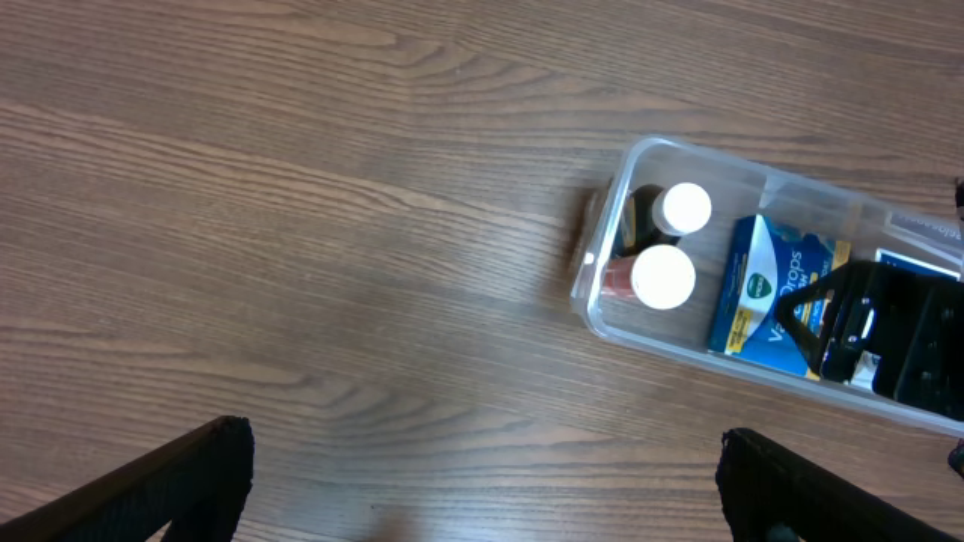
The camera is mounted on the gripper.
Forward gap along the tool axis between gripper tips and the bottle at (668, 213)? -> 20.3cm.
Lateral shift needed to align the end effector with the bottle at (668, 213)? -> Right 10.8cm.
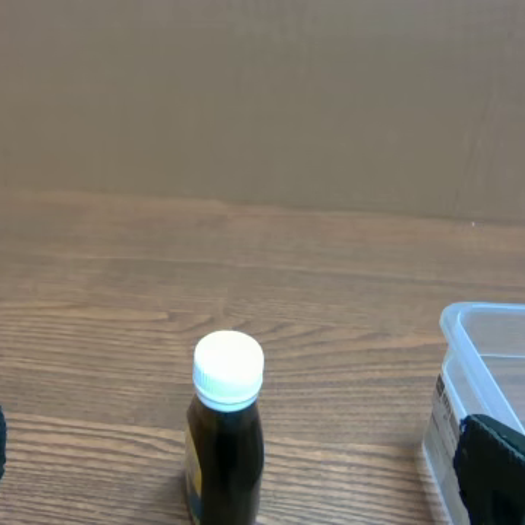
Forward gap along the tool axis between gripper tips and the bottle at (222, 430)? -> 7.4cm.
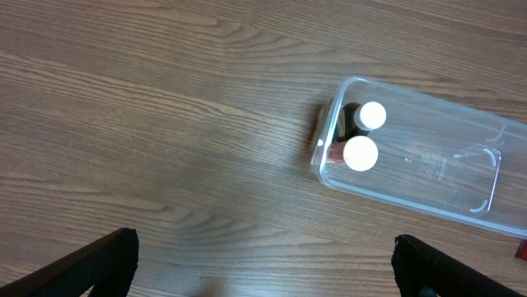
Forward gap along the tool axis between gripper tips and the bottle at (361, 119)? -> 20.5cm.
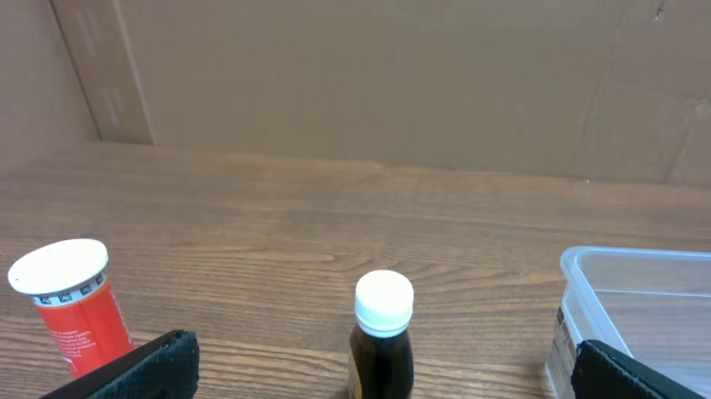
Forward gap along the tool axis between gripper tips and the bottle at (381, 354)? -> 7.4cm.
